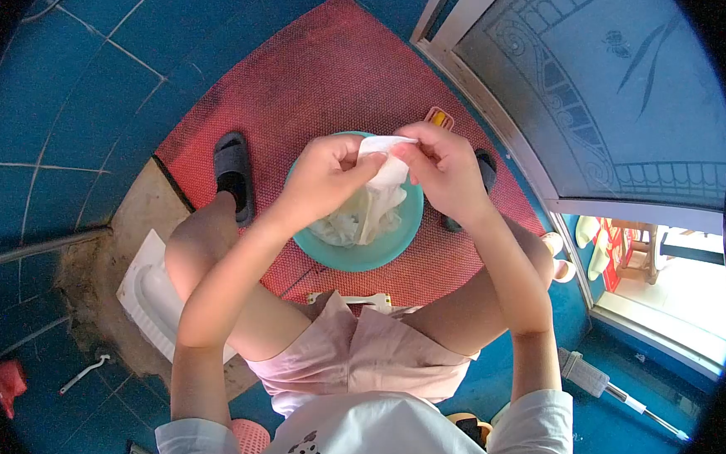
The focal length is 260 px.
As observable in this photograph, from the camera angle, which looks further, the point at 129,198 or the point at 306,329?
the point at 129,198

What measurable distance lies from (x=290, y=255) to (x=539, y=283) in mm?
628

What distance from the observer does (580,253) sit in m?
0.780

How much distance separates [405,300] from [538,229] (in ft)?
1.809

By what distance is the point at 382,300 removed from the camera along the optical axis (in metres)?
0.713

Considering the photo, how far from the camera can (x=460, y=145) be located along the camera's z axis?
0.198m

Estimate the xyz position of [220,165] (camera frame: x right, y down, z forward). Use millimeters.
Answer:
(-404, -177, 636)

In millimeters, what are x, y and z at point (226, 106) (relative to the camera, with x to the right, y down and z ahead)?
(-407, -364, 628)

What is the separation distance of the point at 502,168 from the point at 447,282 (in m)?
0.414

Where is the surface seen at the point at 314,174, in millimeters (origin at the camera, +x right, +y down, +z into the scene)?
(-41, -44, 210)

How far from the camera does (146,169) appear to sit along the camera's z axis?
590mm

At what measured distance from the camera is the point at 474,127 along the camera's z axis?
28.16 inches

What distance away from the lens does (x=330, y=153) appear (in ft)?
0.691

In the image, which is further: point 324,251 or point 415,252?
point 415,252

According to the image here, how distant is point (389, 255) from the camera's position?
2.008ft

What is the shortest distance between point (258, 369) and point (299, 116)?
25.24 inches

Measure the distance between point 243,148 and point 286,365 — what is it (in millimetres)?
584

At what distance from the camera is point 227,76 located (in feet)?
1.978

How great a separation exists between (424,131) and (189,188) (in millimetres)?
699

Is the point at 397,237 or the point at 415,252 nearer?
the point at 397,237

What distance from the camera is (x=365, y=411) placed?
196 millimetres
